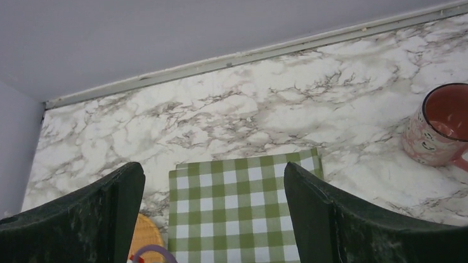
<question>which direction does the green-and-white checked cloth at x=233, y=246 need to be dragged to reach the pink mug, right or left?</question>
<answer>right</answer>
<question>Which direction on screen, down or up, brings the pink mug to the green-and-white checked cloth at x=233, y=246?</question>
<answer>down</answer>
